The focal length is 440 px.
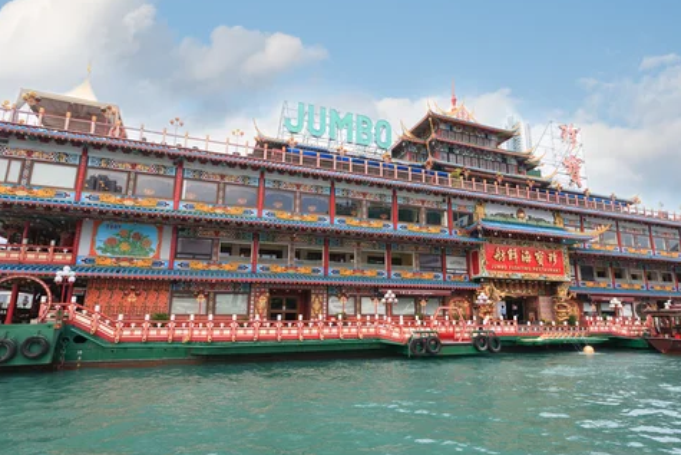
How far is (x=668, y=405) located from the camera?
11.8 metres

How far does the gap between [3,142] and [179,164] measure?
8297 mm

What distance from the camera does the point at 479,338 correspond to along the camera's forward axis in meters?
24.0

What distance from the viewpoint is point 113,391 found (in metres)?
14.1

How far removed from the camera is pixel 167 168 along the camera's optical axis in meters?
25.8

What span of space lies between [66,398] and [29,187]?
14.8 m

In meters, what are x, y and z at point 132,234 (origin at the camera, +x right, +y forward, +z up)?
(-11.17, 24.50, -0.39)

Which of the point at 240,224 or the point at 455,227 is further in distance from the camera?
the point at 455,227

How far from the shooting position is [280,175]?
2790 cm

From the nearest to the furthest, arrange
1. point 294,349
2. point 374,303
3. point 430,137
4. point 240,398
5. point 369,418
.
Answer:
1. point 369,418
2. point 240,398
3. point 294,349
4. point 374,303
5. point 430,137

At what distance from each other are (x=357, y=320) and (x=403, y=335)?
9.19 feet

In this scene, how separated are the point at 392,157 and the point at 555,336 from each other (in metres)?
21.7

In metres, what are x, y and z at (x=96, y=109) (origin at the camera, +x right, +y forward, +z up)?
(-14.94, 28.17, 7.24)

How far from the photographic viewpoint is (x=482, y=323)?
27352 mm

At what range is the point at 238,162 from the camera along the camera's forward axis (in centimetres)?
2644

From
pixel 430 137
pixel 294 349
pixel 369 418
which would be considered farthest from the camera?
pixel 430 137

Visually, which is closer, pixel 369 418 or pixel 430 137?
pixel 369 418

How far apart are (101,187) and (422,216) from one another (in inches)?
777

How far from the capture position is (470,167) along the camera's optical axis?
38541 mm

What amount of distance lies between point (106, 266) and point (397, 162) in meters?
21.7

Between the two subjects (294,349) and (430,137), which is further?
(430,137)

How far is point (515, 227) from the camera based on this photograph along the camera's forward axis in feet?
101

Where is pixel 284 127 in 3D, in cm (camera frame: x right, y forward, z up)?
(-438, 3542, 799)
